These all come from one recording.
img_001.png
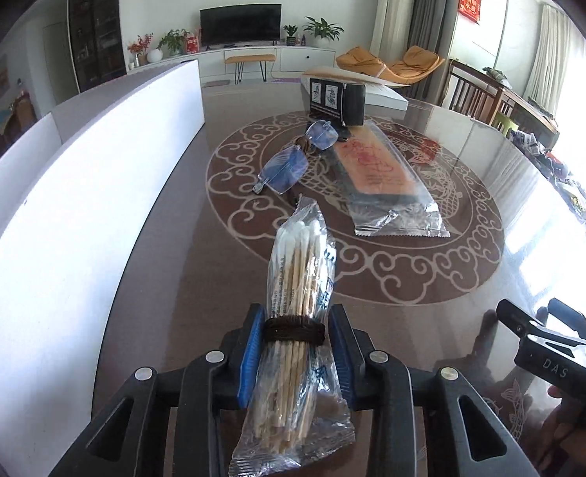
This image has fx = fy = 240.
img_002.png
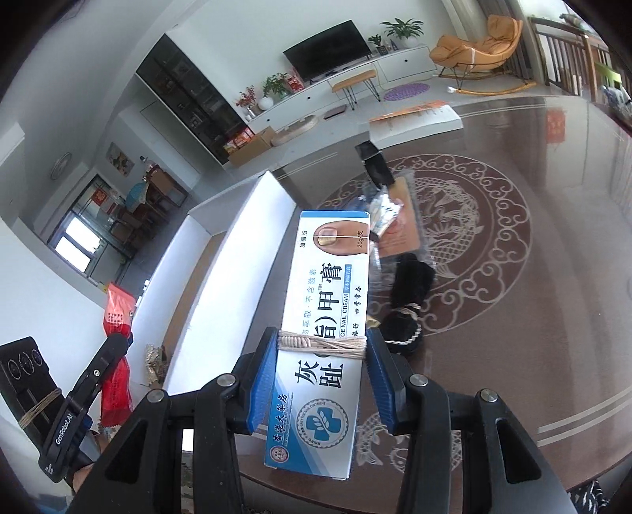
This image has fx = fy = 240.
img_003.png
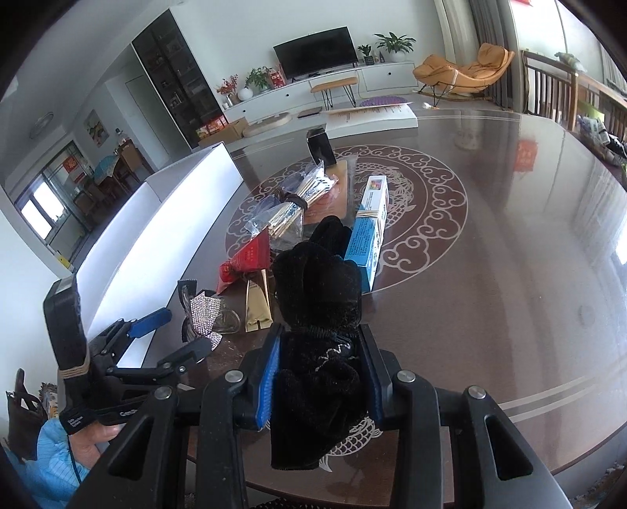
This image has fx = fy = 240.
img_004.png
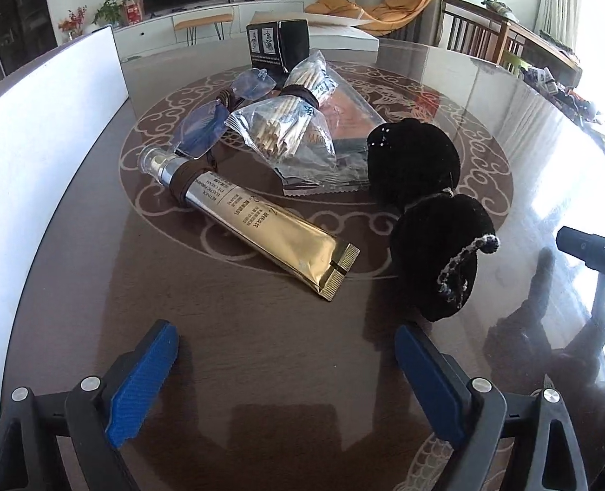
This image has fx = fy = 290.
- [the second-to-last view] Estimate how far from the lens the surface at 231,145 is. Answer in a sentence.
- Judging by eye, the surface at 231,145 is 2495 mm from the camera.
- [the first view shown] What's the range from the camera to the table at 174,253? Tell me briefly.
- The depth of the table at 174,253 is 164 mm.
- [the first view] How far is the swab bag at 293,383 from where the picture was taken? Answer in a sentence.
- Judging by eye, the swab bag at 293,383 is 87 mm from the camera.
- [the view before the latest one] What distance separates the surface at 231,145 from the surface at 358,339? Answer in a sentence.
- In the real scene, the surface at 231,145 and the surface at 358,339 are separated by 3018 mm, point to point.
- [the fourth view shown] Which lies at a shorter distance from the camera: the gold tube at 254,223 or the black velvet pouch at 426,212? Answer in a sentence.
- Comparing the gold tube at 254,223 with the black velvet pouch at 426,212, the nearer to the camera is the black velvet pouch.
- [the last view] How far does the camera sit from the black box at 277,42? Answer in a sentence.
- Relative to the camera, the black box at 277,42 sits at a depth of 228 mm.
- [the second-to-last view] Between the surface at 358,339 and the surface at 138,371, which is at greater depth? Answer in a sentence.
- Between the surface at 358,339 and the surface at 138,371, the greater distance from the camera belongs to the surface at 138,371.
